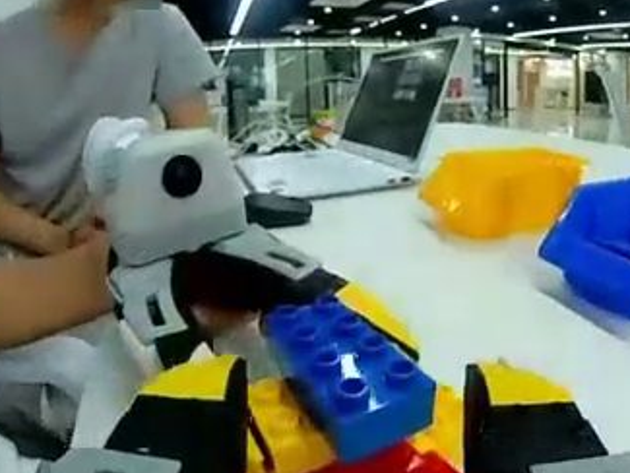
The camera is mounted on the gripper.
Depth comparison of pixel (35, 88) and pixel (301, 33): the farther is pixel (301, 33).
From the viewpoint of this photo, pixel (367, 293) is 18.4 cm away.
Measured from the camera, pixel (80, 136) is 58.6 cm away.
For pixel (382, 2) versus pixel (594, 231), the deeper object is pixel (382, 2).
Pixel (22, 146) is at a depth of 53.6 cm.
